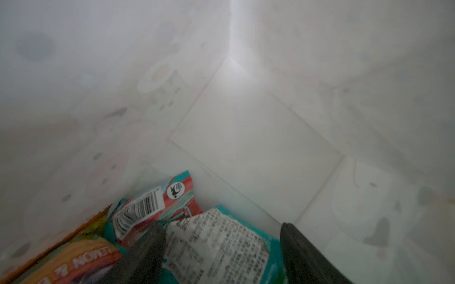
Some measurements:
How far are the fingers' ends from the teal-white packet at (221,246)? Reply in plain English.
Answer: Straight-line range from the fingertips to the teal-white packet at (221,246): 0.008 metres.
